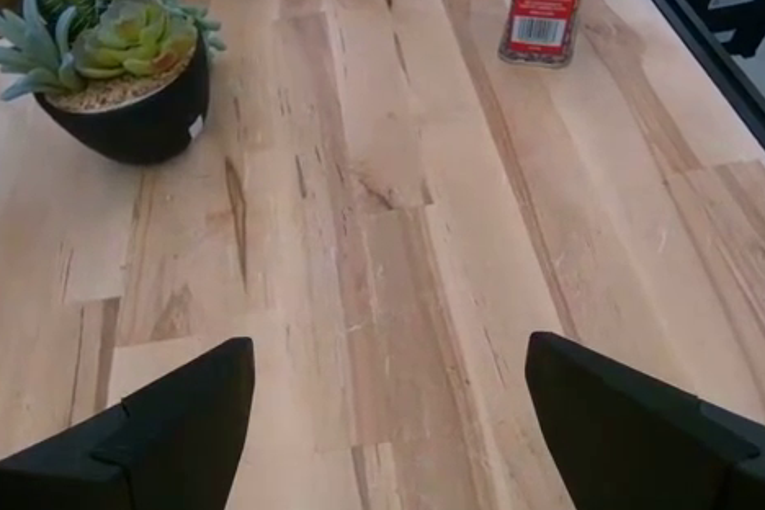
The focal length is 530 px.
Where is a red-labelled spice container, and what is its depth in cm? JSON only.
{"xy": [543, 17], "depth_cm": 32.3}
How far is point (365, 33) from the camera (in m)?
0.39
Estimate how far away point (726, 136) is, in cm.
30.1
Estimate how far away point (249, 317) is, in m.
0.27
